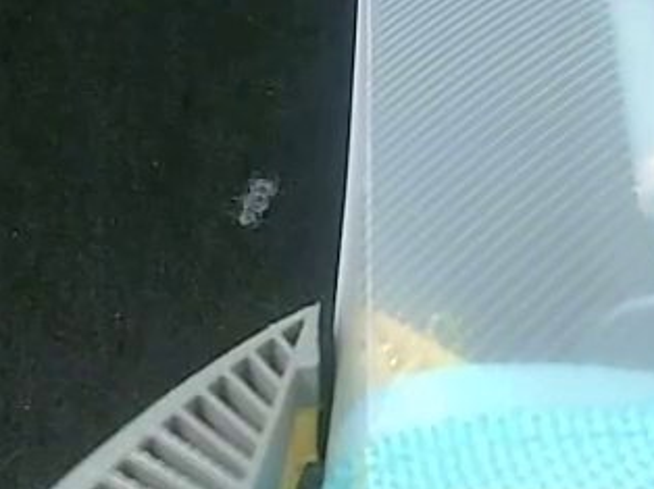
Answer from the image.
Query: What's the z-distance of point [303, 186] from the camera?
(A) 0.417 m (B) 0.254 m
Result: (B) 0.254 m
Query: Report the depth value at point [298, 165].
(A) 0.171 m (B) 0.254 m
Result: (B) 0.254 m
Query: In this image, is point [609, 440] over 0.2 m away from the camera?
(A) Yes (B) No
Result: (B) No
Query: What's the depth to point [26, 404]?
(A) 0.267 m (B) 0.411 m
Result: (A) 0.267 m
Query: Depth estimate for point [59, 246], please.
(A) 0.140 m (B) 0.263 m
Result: (B) 0.263 m
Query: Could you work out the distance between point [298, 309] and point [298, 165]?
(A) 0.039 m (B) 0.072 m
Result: (A) 0.039 m
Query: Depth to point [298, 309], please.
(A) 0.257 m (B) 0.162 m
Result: (A) 0.257 m
